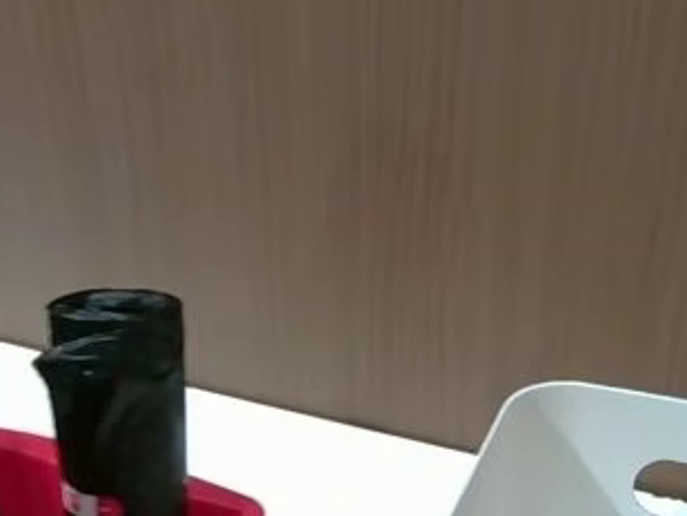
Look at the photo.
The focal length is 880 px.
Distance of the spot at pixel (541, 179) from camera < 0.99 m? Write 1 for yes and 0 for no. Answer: 1
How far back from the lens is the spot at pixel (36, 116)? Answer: About 0.553 m
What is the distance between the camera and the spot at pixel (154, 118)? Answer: About 0.517 m
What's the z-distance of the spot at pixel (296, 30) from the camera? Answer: About 0.458 m
